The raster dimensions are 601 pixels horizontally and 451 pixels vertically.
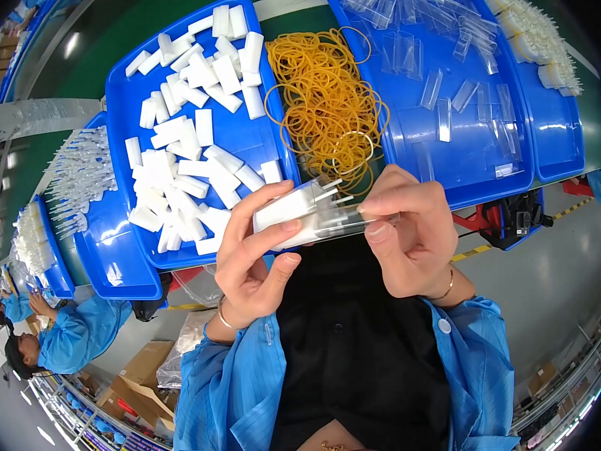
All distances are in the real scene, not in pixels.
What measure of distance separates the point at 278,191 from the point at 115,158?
0.884ft

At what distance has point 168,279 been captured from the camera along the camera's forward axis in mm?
664

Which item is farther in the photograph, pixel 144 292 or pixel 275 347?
pixel 144 292

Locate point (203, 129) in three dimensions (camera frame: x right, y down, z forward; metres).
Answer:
(-0.110, -0.112, 0.233)

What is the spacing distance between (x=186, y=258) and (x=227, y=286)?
0.158 m

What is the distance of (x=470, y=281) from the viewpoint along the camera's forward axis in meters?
0.280

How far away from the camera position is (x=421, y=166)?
9.38 inches

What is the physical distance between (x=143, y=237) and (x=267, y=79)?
0.268m

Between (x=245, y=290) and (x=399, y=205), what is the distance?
0.140 metres

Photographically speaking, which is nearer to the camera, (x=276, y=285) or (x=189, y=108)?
(x=276, y=285)

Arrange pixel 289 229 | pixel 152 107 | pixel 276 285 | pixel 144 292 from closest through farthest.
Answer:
pixel 289 229 < pixel 276 285 < pixel 152 107 < pixel 144 292

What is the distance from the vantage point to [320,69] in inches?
7.55

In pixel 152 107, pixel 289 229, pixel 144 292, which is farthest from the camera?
pixel 144 292

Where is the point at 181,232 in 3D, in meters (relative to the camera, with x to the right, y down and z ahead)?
(-0.154, 0.008, 0.272)

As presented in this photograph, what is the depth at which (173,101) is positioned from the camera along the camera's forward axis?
0.221 metres

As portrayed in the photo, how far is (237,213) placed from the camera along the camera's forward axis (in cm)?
17.3

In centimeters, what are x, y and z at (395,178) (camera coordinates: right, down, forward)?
(5.9, -2.9, 13.2)

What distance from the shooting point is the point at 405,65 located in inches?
7.88

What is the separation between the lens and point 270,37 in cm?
19.1

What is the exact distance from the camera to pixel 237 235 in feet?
0.587

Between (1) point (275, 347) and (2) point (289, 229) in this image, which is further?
(1) point (275, 347)

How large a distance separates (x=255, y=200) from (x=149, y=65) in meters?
0.269

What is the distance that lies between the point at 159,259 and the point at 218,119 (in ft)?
0.700
